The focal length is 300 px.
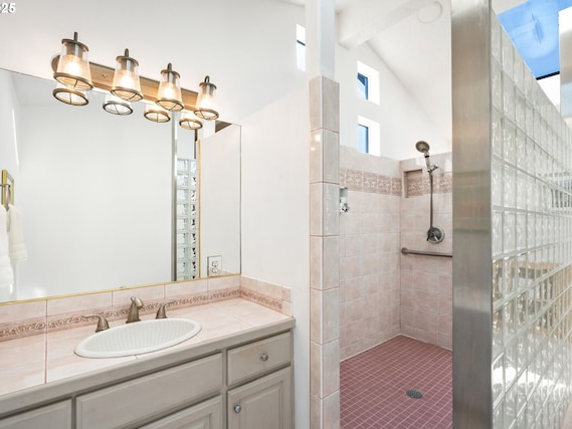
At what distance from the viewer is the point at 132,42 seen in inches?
68.6

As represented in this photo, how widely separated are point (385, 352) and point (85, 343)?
2.65 metres

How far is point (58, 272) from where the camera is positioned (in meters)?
1.48

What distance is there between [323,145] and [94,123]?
122 cm

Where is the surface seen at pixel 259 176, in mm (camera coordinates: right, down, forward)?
(-163, -241, 1863)

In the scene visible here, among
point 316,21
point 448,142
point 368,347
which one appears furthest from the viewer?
point 448,142

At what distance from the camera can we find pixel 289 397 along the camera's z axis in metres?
1.55

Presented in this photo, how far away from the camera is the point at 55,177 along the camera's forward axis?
1489mm

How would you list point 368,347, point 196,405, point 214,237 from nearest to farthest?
point 196,405, point 214,237, point 368,347

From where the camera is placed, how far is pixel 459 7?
0.85 meters

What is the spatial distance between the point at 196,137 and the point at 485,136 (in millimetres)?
1651

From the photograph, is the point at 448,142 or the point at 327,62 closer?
the point at 327,62

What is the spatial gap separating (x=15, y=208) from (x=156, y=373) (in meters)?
1.01

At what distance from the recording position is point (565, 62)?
212 cm

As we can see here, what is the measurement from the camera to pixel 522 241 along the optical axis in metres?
1.03

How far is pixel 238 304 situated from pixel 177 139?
1116 mm

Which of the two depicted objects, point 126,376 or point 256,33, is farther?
point 256,33

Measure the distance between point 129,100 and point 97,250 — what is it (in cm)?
84

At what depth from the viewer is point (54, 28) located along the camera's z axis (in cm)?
151

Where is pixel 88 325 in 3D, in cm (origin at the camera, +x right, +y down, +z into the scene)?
(-99, 56, 151)

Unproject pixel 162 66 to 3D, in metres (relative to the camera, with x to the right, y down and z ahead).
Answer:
(-0.77, -0.92, 1.86)

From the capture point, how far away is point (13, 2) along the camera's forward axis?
4.65ft
